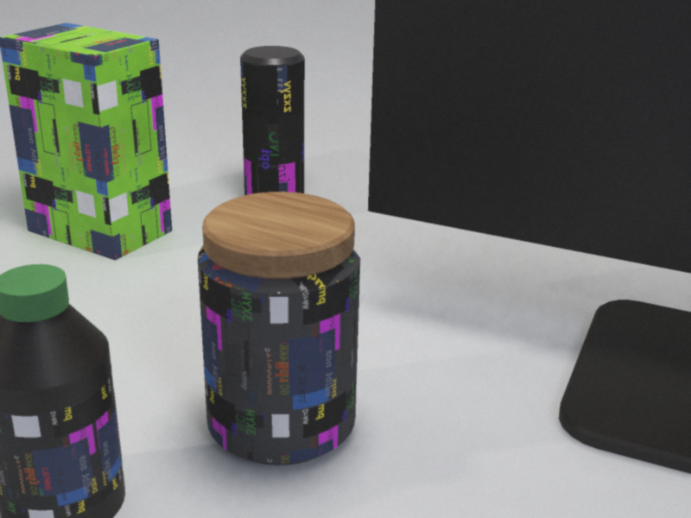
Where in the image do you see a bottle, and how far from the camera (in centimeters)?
(54,404), 39.1 centimeters

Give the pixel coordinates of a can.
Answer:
(273, 119)

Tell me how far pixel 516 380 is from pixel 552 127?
156mm

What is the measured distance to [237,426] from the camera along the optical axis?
465mm

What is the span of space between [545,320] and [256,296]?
0.875 feet

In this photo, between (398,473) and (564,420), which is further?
(564,420)

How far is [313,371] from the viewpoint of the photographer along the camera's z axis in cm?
44.9

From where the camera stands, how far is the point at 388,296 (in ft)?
2.121

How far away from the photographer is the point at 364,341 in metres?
0.591

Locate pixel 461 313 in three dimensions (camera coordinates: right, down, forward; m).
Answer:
(0.081, 0.038, 0.626)

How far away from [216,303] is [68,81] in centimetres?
28.3

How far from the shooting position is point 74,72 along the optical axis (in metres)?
0.634

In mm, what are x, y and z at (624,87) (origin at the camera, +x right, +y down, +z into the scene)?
(152, -93, 488)

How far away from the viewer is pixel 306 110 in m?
1.045

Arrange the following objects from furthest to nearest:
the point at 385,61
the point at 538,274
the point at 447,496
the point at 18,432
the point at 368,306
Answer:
the point at 538,274 > the point at 368,306 > the point at 385,61 > the point at 447,496 > the point at 18,432

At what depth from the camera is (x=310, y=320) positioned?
435 mm

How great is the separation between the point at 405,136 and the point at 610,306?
0.193 metres

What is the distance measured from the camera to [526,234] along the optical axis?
21.52 inches

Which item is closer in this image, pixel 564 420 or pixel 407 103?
pixel 564 420
